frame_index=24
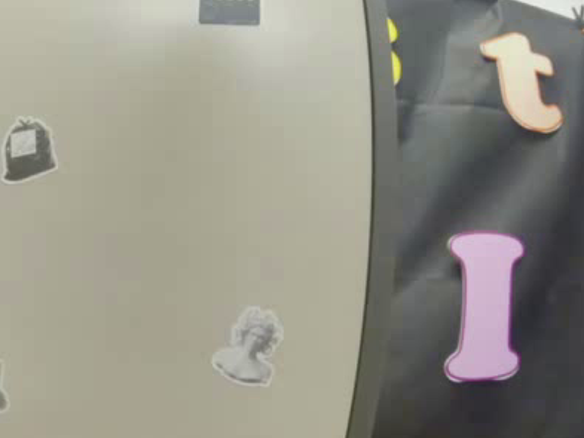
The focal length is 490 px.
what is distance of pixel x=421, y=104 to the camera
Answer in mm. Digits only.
806
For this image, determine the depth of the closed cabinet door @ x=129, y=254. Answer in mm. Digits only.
275
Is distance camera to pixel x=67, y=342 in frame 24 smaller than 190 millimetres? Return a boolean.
false
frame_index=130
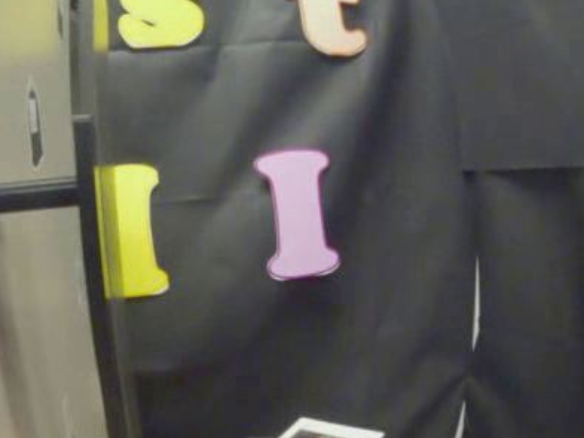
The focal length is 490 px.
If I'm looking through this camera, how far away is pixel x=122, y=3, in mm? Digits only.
947
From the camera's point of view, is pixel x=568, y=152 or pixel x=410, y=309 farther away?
pixel x=410, y=309
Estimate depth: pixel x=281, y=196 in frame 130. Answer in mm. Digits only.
1028
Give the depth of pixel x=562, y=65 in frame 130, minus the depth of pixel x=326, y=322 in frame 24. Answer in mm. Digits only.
587
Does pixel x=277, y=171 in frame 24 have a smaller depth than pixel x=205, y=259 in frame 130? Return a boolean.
true
